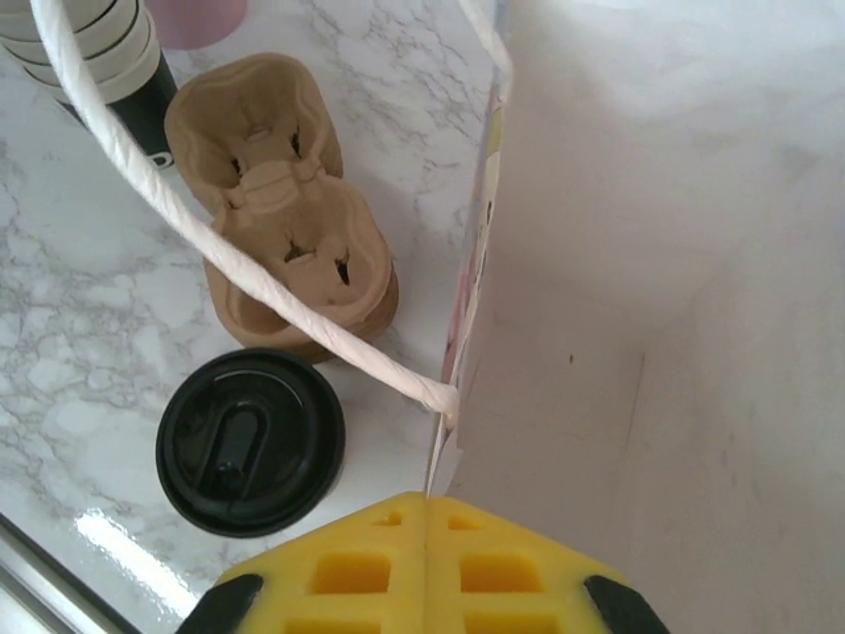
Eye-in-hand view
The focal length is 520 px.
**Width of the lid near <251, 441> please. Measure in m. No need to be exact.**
Probably around 0.09 m.

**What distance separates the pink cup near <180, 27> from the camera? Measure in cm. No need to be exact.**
Estimated at 45 cm.

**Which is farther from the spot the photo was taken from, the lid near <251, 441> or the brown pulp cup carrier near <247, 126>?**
Farther: the brown pulp cup carrier

